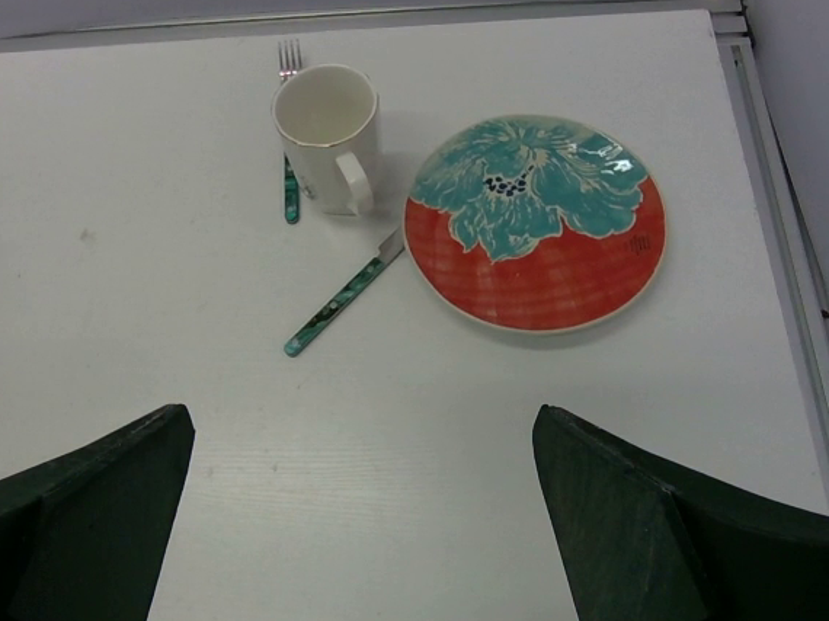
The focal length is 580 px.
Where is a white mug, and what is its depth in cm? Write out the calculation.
Position in the image: (326, 109)
Edges: (325, 66), (325, 211)
Apparent size = 211 − 66 = 145 px
Physical size ≈ 11.8 cm
Depth = focal length × physical size ÷ apparent size = 580 × 11.8 ÷ 145 = 47.2 cm
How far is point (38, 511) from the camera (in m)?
0.082
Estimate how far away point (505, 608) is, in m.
0.393
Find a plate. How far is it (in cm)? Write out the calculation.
Position in the image: (535, 230)
Edges: (405, 223), (665, 223)
Apparent size = 665 − 405 = 260 px
Physical size ≈ 21.0 cm
Depth = focal length × physical size ÷ apparent size = 580 × 21.0 ÷ 260 = 46.8 cm
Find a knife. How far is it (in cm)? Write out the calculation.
Position in the image: (390, 247)
Edges: (286, 353), (402, 236)
Apparent size = √((402 − 286)² + (353 − 236)²) = 165 px
Physical size ≈ 14.5 cm
Depth = focal length × physical size ÷ apparent size = 580 × 14.5 ÷ 165 = 51.0 cm
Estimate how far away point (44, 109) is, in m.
0.627
